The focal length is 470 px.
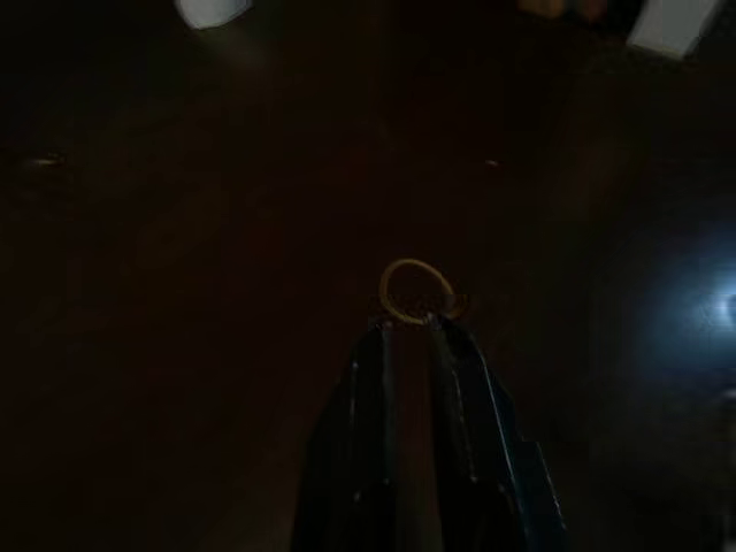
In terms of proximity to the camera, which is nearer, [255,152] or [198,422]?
[198,422]

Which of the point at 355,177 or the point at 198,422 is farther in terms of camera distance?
the point at 355,177

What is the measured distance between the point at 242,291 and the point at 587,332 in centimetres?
18.5

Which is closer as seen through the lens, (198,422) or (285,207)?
(198,422)

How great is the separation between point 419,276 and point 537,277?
68 mm

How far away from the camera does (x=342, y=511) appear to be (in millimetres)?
67

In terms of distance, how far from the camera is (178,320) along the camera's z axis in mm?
243

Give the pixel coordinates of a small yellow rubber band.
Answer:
(412, 288)

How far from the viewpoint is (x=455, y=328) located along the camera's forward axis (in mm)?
95

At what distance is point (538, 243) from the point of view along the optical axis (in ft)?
0.940

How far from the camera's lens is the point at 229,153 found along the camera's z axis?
1.066 ft

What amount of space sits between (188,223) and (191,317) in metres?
0.069

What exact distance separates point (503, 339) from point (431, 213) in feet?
0.315

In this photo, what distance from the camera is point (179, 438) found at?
20.5 centimetres

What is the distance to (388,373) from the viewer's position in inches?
3.48

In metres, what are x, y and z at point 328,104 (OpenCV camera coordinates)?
(-0.035, -0.134, 0.368)

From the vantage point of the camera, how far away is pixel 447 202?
305mm

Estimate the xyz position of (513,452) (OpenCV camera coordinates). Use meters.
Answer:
(0.021, 0.027, 0.071)
